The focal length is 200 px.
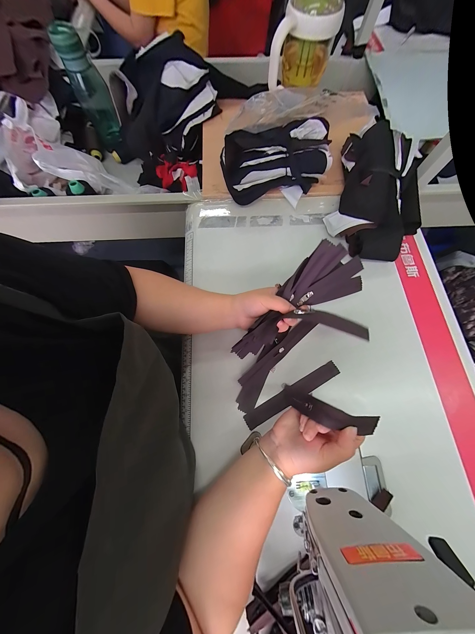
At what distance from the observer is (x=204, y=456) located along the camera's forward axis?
1.047 ft

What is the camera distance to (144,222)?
1.849ft

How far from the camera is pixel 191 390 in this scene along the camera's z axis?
0.359 metres

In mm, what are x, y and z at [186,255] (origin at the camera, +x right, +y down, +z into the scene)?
(-116, -140, 455)

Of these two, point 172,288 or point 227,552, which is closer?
point 227,552

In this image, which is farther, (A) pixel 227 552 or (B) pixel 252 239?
(B) pixel 252 239

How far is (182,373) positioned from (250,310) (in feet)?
0.591

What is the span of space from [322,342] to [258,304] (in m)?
0.158

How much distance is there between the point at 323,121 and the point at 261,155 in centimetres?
15.7

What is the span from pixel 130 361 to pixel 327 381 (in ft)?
1.037

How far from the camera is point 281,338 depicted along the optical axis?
368 millimetres

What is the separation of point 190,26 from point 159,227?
0.972 m

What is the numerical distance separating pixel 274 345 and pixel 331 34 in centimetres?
62.9

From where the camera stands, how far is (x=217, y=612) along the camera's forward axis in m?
0.212

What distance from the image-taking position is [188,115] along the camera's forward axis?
1.735ft

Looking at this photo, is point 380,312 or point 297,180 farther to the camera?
point 297,180

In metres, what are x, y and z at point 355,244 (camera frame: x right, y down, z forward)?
(0.240, -0.147, 0.406)

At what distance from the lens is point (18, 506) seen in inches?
5.55

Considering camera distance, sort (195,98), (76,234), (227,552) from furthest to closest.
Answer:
1. (76,234)
2. (195,98)
3. (227,552)

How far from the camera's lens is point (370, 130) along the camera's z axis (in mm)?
437

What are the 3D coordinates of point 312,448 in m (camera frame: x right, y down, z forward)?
(0.090, 0.158, 0.241)

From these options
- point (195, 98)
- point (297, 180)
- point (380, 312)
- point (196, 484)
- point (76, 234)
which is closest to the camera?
point (196, 484)

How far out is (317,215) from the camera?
1.524 ft
